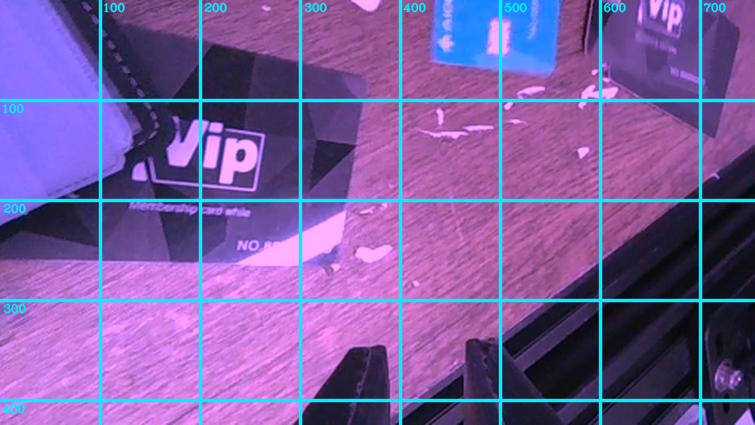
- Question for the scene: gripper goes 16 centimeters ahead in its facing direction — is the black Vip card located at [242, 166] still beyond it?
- No.
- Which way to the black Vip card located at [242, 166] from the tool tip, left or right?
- The black Vip card located at [242, 166]? left.
